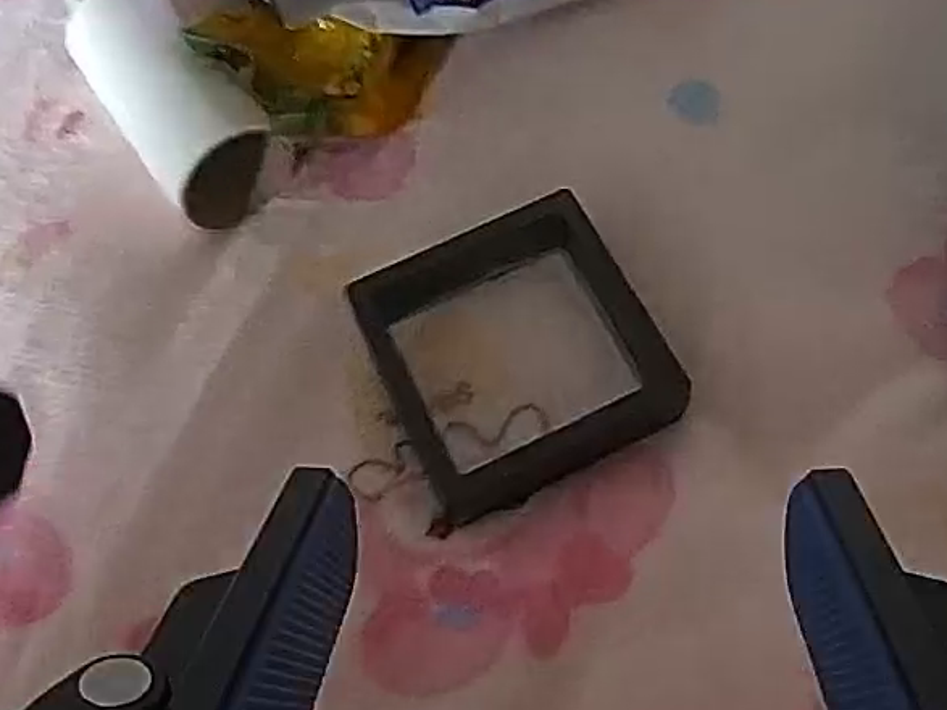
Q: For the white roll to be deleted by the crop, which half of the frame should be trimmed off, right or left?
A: Left
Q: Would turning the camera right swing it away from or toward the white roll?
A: Away from
